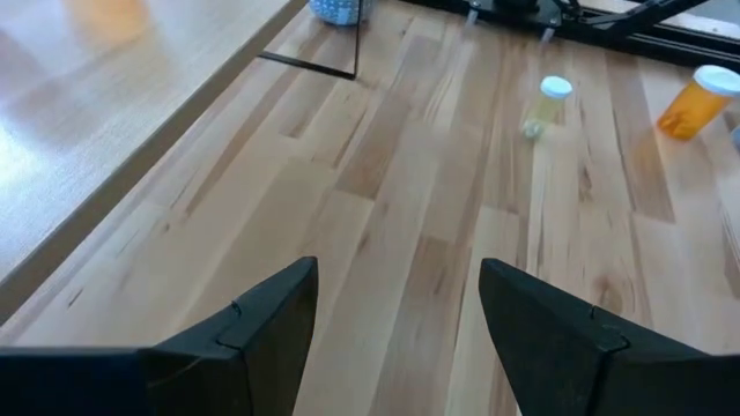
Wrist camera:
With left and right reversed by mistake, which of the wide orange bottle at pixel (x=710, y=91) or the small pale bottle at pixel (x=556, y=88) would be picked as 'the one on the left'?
the wide orange bottle
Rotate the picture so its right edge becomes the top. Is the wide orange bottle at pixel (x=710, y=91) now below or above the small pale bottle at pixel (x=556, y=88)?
above
